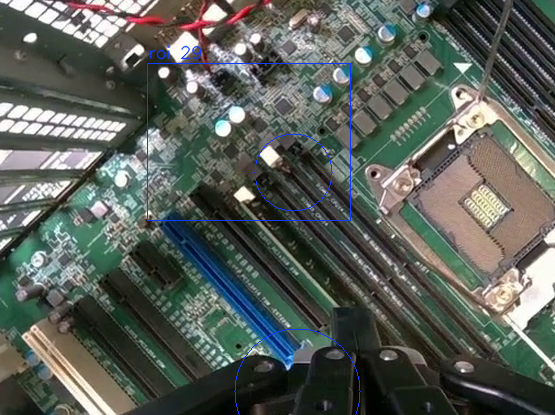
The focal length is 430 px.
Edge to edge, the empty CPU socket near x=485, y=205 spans 2.3 inches.
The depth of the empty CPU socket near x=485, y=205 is 8.2 inches.
